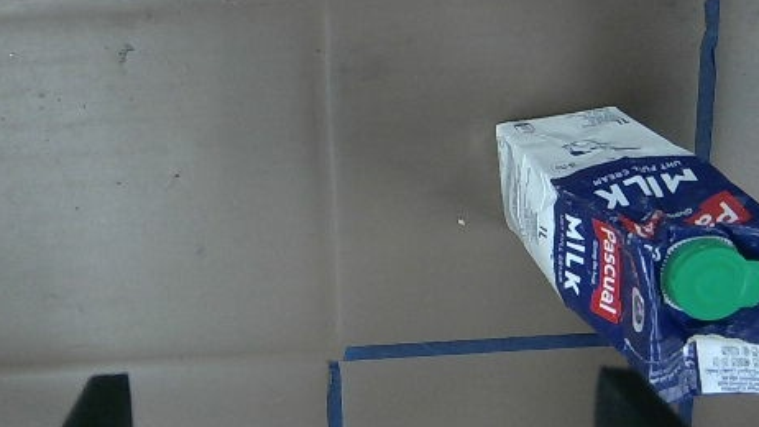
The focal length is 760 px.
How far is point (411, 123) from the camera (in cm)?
46.7
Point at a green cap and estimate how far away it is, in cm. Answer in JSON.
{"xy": [705, 278], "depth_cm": 29.0}
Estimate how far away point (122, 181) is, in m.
0.474
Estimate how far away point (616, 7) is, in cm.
45.1
